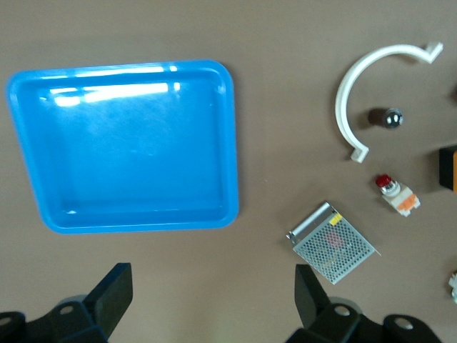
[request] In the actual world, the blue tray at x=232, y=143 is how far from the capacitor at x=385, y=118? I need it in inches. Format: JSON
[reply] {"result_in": 9.0}
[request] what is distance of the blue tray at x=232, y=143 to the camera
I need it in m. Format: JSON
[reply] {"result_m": 0.427}
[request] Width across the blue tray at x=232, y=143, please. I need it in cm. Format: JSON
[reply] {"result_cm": 33.7}
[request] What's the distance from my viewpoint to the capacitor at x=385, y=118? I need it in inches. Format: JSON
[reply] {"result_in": 15.8}
